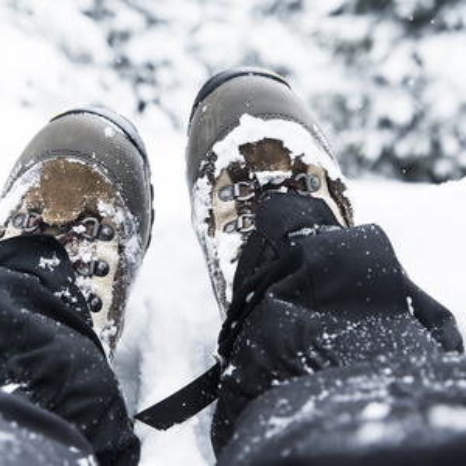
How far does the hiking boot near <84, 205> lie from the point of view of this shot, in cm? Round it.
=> 70 cm
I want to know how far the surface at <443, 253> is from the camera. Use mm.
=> 669 mm
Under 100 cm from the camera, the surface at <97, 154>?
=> yes
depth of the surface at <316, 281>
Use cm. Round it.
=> 51 cm
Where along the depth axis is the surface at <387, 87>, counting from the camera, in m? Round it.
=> 0.91 m
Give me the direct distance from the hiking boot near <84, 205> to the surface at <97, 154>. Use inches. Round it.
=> 2 in
